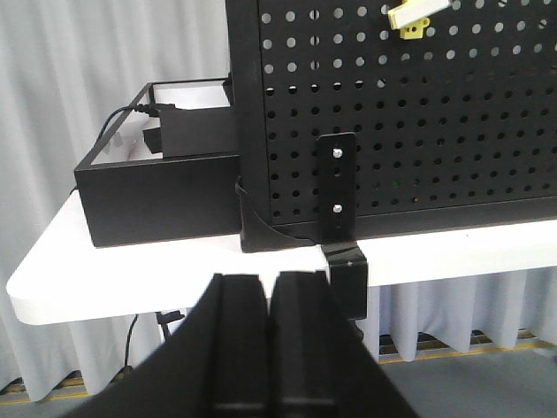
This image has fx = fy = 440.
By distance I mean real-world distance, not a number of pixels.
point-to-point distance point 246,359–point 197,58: 104.1 centimeters
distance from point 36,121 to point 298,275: 107.8 centimeters
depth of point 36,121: 100.0 centimeters
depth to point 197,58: 102.7 centimeters
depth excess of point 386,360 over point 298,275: 126.1 centimeters
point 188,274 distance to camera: 34.0 centimeters
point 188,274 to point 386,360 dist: 118.0 centimeters
